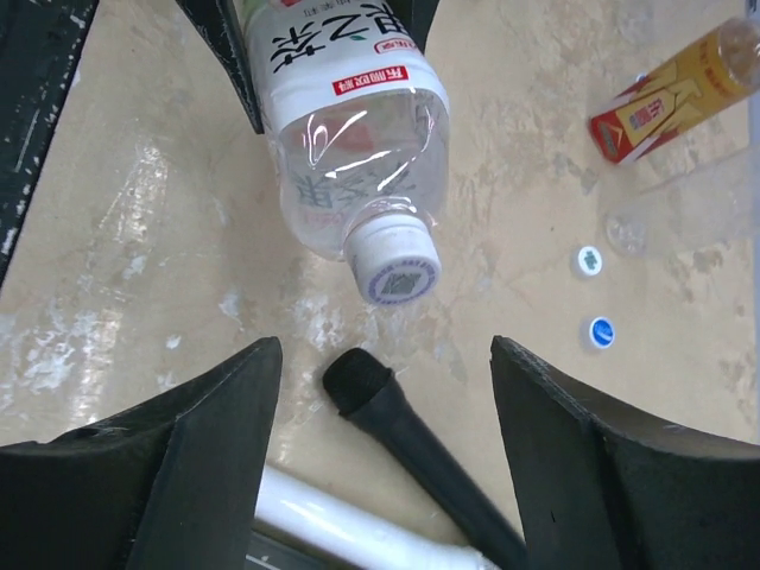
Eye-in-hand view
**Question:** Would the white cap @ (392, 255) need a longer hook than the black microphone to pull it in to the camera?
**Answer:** no

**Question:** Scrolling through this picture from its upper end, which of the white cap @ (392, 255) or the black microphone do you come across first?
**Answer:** the white cap

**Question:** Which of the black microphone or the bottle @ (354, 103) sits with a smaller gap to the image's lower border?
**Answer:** the black microphone

